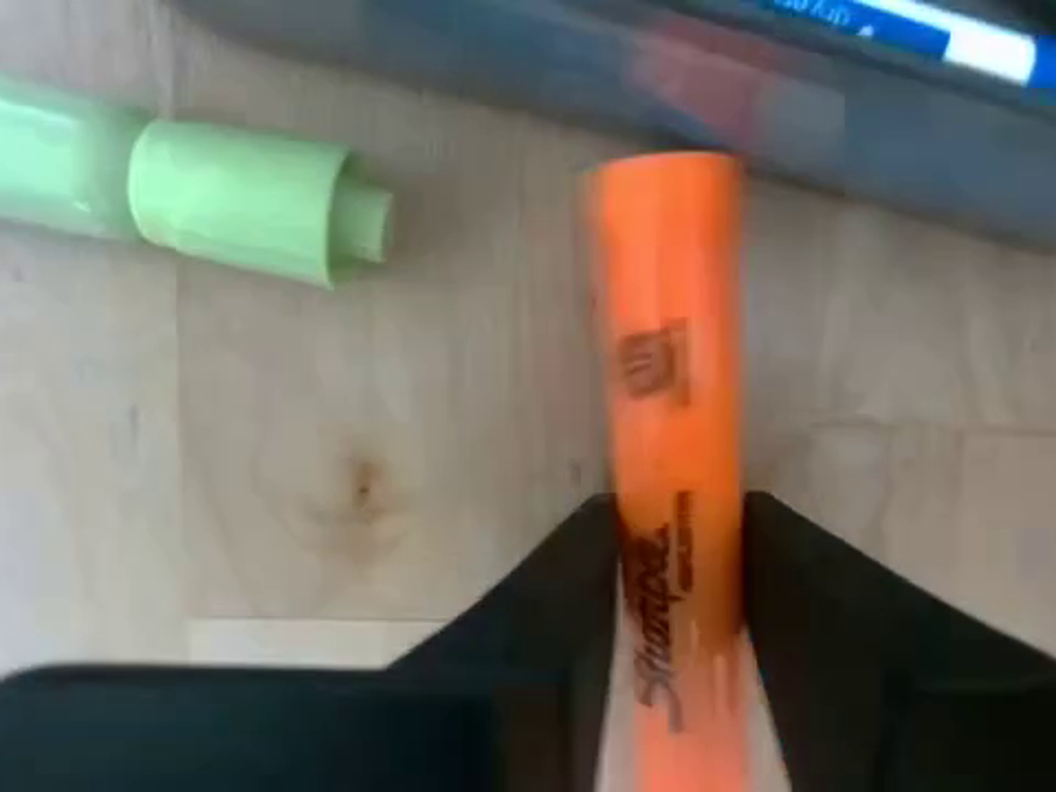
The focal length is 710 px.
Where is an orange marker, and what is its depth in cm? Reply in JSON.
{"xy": [665, 196], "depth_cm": 8.5}
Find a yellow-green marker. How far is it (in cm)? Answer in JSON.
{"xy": [258, 201], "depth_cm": 8.3}
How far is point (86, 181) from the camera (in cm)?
8.2
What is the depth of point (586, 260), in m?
0.103
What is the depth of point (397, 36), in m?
0.088
